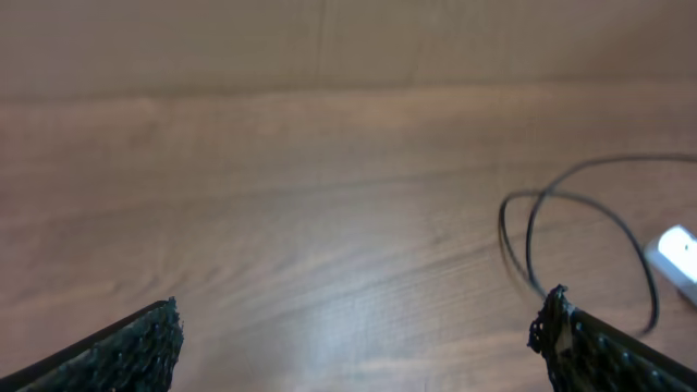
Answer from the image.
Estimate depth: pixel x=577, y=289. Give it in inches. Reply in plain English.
The range from the camera to pixel x=577, y=289 is 17.0 inches.

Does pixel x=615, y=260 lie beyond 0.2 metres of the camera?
yes

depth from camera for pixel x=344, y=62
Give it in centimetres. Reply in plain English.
Along the camera's viewing axis, pixel x=344, y=62 is 49.1 centimetres out.

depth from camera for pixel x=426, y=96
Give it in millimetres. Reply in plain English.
Pixel x=426, y=96 sits 548 millimetres from the camera.

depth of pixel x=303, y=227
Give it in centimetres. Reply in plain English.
Pixel x=303, y=227 lies at roughly 41.8 centimetres from the camera.

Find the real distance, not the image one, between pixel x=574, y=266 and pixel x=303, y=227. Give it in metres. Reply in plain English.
Taking depth into account, pixel x=574, y=266 and pixel x=303, y=227 are 0.345 metres apart.

